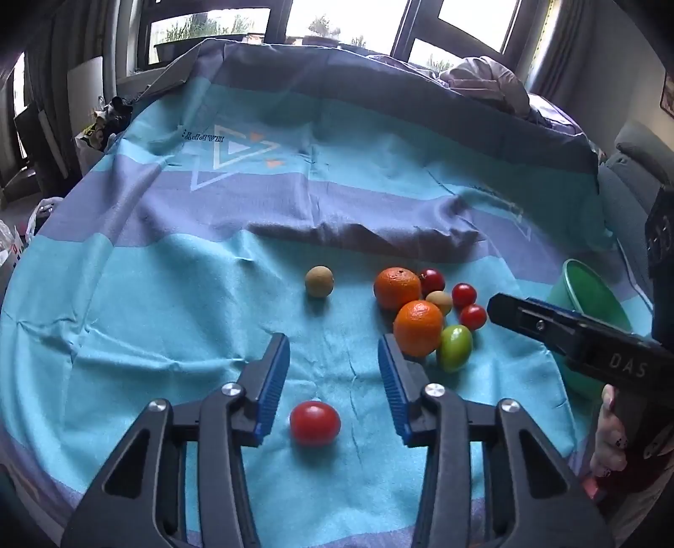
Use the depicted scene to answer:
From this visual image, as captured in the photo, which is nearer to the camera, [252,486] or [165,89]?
[252,486]

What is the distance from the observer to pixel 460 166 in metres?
0.525

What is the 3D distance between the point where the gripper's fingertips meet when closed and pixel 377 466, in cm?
9.7

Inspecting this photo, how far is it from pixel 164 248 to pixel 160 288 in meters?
0.043

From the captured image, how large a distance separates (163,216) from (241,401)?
257 mm

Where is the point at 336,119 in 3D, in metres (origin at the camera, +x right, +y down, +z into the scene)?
(-0.002, -0.314, 0.450)

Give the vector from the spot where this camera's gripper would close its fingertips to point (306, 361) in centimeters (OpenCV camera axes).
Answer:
(-2.4, 3.0, 5.8)

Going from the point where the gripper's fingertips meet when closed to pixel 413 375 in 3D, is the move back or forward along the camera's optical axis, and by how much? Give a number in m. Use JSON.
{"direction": "back", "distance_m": 0.040}

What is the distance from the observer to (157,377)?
0.457ft

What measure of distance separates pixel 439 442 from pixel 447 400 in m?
0.019

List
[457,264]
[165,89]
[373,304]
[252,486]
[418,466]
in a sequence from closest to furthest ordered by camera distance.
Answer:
[252,486], [418,466], [373,304], [457,264], [165,89]

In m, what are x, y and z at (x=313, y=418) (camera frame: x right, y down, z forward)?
(-0.015, 0.085, 0.138)

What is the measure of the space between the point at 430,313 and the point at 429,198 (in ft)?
0.873

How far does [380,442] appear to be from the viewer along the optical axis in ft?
0.498

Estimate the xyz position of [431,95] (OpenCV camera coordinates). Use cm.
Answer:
(22.6, -43.3, 48.1)

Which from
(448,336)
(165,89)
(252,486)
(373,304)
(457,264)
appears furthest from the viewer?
(165,89)

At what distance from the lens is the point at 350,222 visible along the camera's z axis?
259mm

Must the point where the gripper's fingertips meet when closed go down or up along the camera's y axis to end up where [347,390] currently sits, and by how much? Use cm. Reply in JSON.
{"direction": "down", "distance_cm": 4.9}

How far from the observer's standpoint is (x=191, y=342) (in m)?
0.159

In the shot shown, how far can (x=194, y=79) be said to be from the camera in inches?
13.76

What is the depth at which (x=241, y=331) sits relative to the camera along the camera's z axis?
6.36 inches

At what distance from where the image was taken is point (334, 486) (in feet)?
0.407

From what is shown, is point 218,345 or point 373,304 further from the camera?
point 373,304

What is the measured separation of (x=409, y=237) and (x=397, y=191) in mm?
155

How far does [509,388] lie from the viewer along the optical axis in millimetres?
191

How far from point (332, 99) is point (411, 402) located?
550 mm
